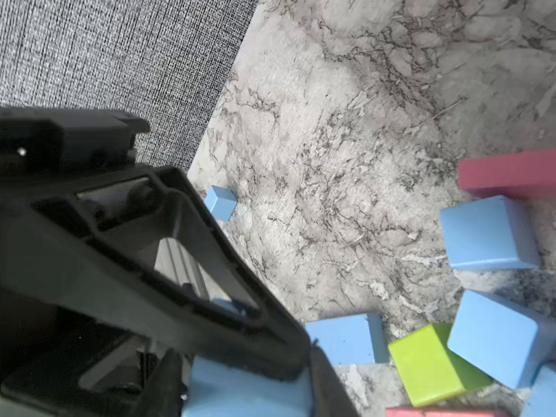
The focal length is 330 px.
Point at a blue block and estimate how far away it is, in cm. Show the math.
Location: (504, 338)
Edges: (487, 374), (516, 304)
Apparent size = √((516 - 487)² + (374 - 304)²) = 76 px
Actual size ≈ 3.3 cm
Depth = focal length · actual size / apparent size = 330 · 3.3 / 76 = 14.3 cm
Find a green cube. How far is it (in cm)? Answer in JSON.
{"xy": [438, 375], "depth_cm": 17.0}
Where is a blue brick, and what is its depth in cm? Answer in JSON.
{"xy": [488, 231], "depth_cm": 16.4}
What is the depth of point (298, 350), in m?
0.087
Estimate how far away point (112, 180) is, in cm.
11.1
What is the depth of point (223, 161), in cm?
49.6
